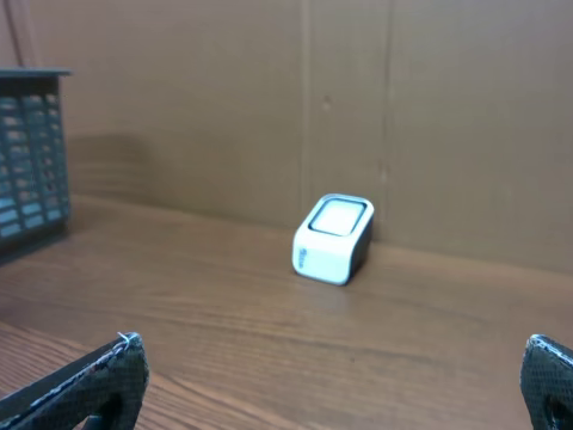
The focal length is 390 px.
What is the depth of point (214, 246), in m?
0.656
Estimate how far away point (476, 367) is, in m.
0.395
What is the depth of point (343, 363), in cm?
39.9
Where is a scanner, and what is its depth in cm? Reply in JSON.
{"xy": [334, 239], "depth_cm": 53.8}
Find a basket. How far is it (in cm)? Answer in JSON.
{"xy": [7, 155], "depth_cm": 55.2}
